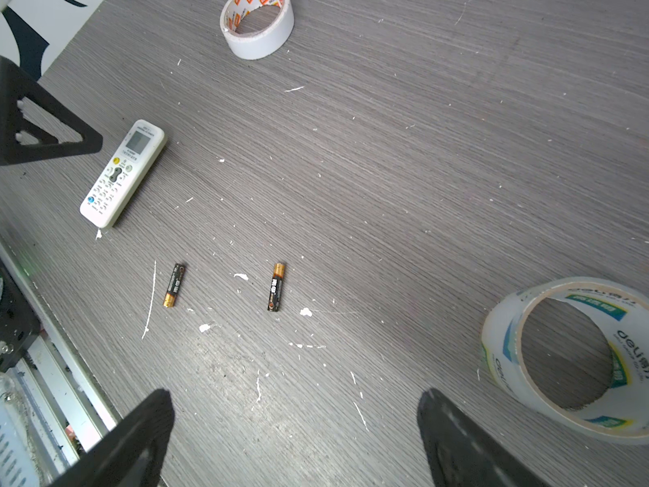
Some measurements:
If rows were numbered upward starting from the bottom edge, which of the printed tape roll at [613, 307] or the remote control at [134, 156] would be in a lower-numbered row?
the printed tape roll
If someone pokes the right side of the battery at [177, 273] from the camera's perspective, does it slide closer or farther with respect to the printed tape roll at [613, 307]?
farther
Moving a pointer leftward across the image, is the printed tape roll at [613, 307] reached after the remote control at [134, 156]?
no
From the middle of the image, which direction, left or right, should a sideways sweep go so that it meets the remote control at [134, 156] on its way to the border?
left
